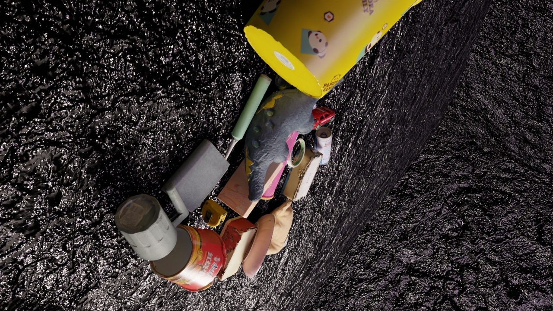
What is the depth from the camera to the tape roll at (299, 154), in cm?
113.7
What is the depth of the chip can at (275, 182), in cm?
99.8
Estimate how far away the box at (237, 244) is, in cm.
108.8
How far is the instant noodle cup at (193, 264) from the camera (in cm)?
83.4
